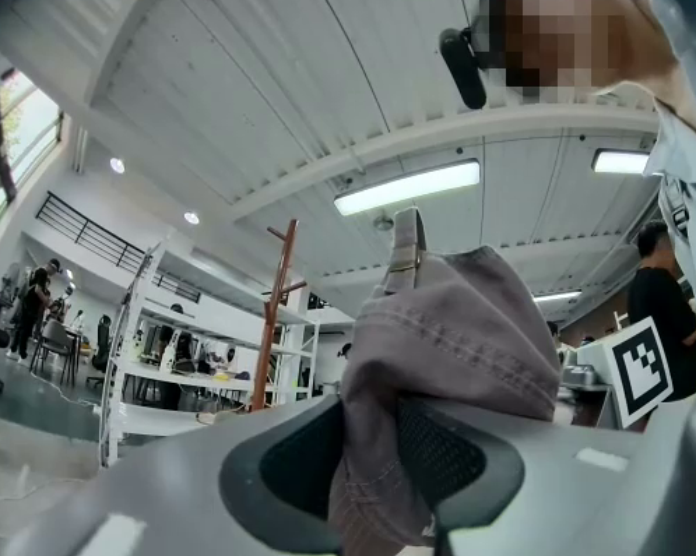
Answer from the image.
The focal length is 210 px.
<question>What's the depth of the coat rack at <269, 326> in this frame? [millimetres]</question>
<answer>626 millimetres</answer>
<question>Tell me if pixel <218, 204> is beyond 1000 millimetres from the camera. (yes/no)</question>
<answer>yes</answer>
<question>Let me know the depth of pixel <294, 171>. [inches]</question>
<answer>75.1 inches</answer>
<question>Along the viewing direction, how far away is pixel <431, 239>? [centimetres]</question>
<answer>263.9 centimetres</answer>
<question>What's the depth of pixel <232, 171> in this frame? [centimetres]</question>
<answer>192.5 centimetres</answer>
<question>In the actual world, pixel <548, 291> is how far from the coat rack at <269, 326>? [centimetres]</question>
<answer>528.3 centimetres</answer>
